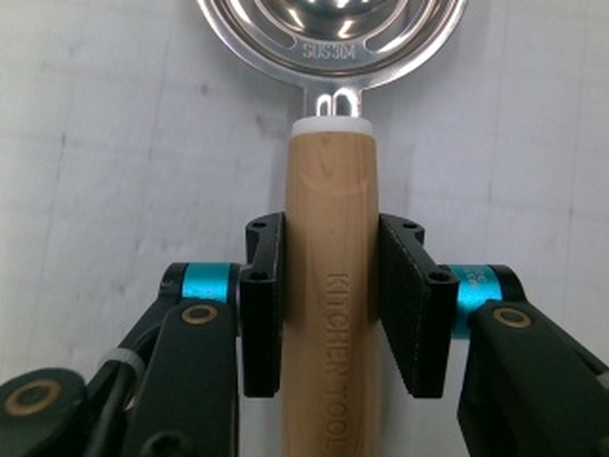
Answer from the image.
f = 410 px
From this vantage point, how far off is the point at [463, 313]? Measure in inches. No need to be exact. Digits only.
3
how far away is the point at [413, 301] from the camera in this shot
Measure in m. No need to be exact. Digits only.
0.07
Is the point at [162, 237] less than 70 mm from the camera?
nope
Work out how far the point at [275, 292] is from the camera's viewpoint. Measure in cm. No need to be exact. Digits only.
7
